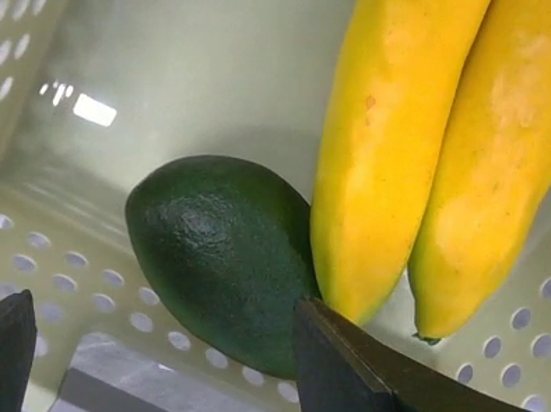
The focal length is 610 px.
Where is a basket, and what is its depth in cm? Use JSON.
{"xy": [125, 42], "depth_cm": 20.4}
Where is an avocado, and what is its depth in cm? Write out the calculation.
Location: (214, 210)
Opposite edges: (128, 226), (316, 286)
Apparent span = √((316 - 128)² + (286 - 226)²) = 197 px
Physical span ≈ 6.0 cm
Distance from the camera = focal length · physical span / apparent span = 610 · 6.0 / 197 = 18.6 cm
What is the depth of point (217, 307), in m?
0.18
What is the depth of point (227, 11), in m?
0.20
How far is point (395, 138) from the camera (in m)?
0.17
